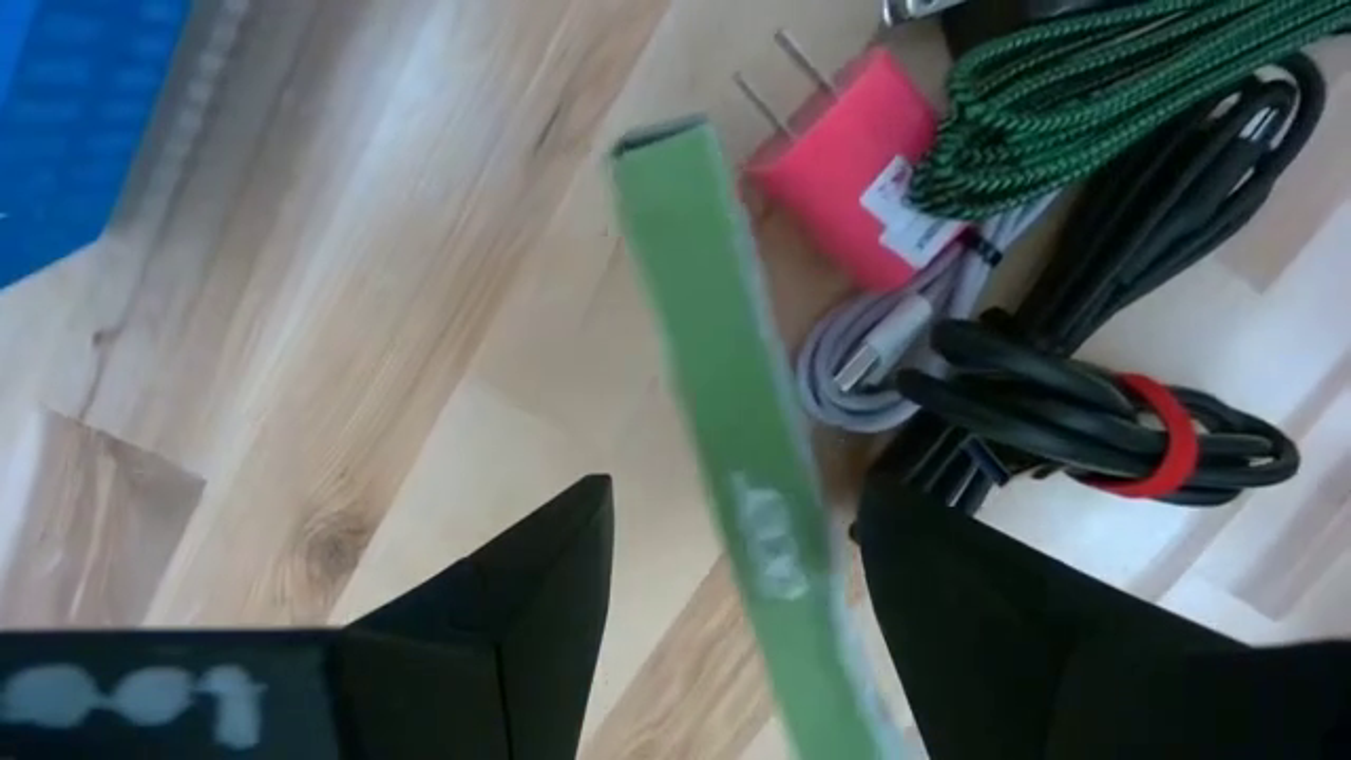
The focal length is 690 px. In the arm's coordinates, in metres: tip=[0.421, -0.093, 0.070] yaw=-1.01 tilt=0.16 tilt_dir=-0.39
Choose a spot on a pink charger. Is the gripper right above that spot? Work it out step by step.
Pink charger: pixel (836, 161)
Going straight down, the gripper lands at: (743, 505)
Gap right in the picture ≈ 0.027 m
Gap up in the picture ≈ 0.055 m
Picture right, in the arm's axes = (cos(yaw), sin(yaw)) = (cos(-1.01), sin(-1.01)) = (0.532, -0.847)
Picture up, in the arm's axes = (-sin(yaw), cos(yaw)) = (0.847, 0.532)
Move = gap right * picture right + gap up * picture up = 0.027 * (0.532, -0.847) + 0.055 * (0.847, 0.532) = (0.061, 0.006) m
Goal = tip + move = (0.421, -0.093) + (0.061, 0.006) = (0.482, -0.087) m
Length of the move = sqrt(0.061^2 + 0.006^2) = 0.061 m
Lined up (within 0.02 m)? 0.061 >= 0.02, so no
